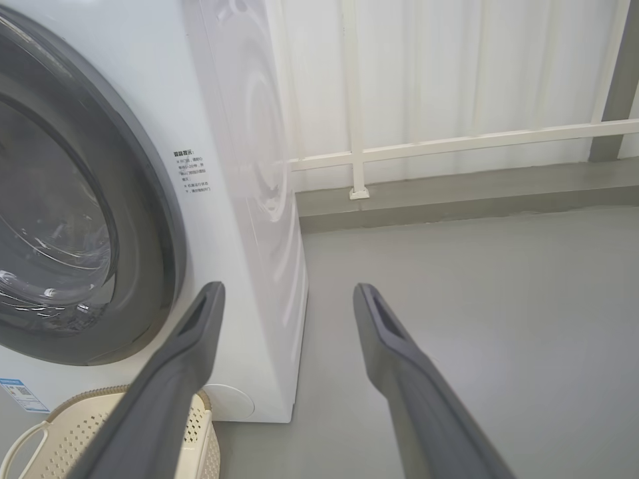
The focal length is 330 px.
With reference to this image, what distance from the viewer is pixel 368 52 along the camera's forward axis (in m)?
1.02

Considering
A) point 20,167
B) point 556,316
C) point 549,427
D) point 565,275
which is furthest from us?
point 565,275

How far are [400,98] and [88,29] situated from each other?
975 millimetres

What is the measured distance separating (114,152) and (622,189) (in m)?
1.37

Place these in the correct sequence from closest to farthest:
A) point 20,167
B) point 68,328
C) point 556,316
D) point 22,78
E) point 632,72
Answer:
point 22,78
point 20,167
point 68,328
point 556,316
point 632,72

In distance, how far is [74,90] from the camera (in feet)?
0.85

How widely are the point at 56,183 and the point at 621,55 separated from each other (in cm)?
146.4

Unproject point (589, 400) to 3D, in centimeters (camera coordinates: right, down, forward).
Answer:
(42.7, 25.5, 55.3)

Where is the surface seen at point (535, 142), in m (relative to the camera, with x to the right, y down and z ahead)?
(0.680, -0.308, 1.108)

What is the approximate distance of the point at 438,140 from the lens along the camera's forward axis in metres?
1.15

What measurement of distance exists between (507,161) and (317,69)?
0.76 meters

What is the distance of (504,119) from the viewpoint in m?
1.11

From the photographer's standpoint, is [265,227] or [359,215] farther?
[359,215]

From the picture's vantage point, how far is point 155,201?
1.040ft

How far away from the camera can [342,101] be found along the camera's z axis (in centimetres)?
107.7

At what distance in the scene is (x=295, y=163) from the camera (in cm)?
113.1

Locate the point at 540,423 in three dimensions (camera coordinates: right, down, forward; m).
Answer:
(0.336, 0.282, 0.530)

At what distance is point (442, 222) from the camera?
3.822 ft

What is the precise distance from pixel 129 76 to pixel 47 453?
56.0 centimetres

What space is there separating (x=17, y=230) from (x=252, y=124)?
14.37 inches

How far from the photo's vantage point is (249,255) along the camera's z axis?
0.40 meters

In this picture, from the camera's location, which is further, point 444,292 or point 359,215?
point 359,215

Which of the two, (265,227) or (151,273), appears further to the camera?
(265,227)
